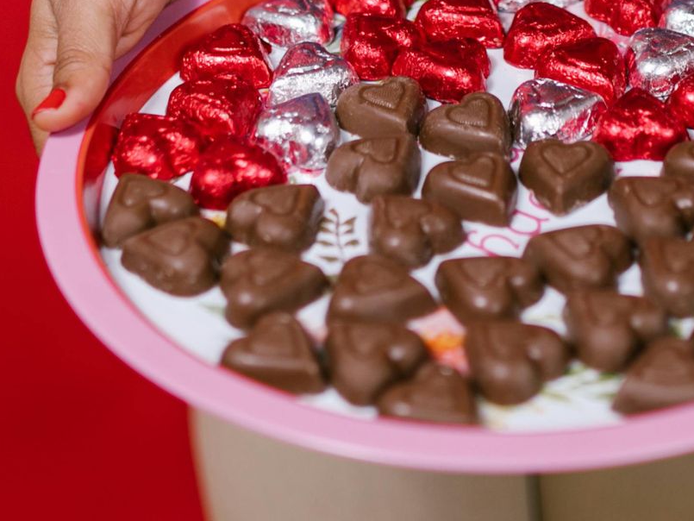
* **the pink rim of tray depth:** 451 millimeters
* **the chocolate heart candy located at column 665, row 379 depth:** 474 millimeters
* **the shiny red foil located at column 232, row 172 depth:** 557 millimeters
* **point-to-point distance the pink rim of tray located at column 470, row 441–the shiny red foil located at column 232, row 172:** 156 millimeters
